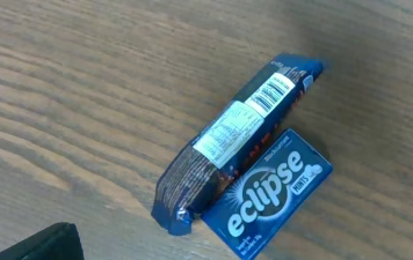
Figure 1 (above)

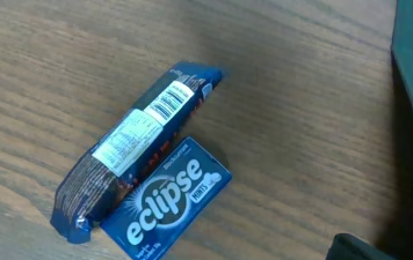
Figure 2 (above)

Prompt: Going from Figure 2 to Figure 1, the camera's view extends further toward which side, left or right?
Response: left

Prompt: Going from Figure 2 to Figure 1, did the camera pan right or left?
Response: left

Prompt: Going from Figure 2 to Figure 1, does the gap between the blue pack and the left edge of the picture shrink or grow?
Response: grow

